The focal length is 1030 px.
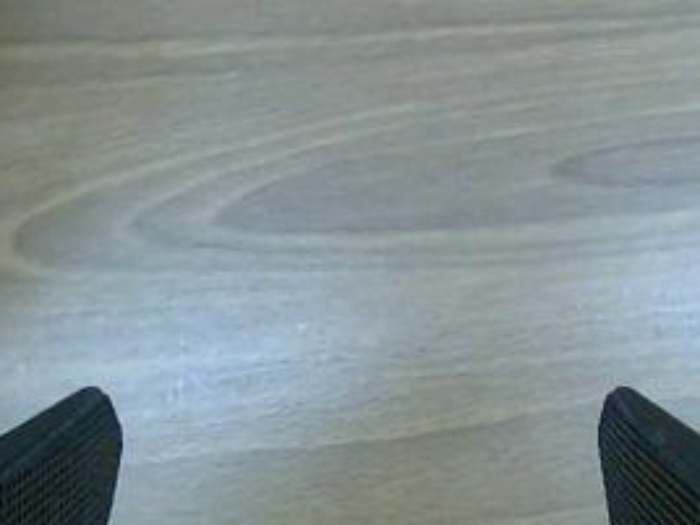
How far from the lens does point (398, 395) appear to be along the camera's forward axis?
0.280m

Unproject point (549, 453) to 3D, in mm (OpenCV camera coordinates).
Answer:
(55, 52, 277)

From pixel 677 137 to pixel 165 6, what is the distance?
0.494ft

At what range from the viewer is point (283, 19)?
29.4 centimetres

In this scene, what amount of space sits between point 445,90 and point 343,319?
0.071m

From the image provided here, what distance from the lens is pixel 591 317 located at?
28.2 cm

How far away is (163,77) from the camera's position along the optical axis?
29.3 cm

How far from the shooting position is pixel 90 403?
0.140m

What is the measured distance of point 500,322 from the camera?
0.925ft

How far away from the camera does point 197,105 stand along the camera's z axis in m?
0.292

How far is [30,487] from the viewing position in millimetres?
116

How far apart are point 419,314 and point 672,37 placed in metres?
0.109

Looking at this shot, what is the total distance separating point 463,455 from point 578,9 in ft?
0.431

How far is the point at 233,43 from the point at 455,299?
0.315ft

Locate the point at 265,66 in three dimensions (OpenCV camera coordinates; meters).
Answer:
(-0.024, -0.055, 0.293)

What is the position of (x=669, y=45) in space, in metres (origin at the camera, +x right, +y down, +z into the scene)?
(0.092, -0.062, 0.291)

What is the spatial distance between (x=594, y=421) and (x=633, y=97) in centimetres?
9.3

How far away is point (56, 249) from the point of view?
28.7cm
